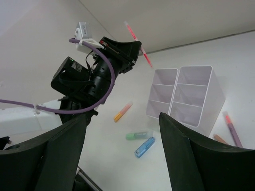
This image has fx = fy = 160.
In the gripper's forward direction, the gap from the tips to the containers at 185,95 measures 0.229 m.
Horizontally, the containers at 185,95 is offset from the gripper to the right.
